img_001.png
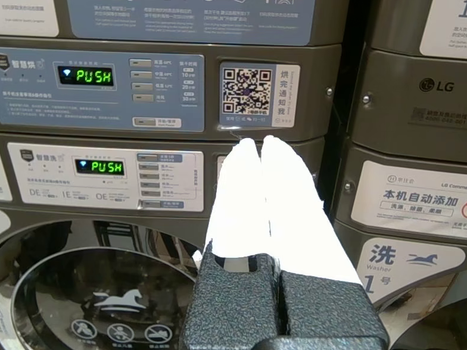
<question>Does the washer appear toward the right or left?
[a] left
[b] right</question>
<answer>[a] left</answer>
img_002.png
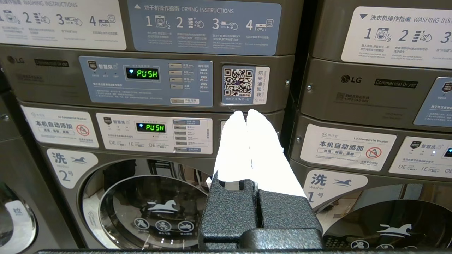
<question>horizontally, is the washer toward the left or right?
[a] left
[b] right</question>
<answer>[a] left</answer>
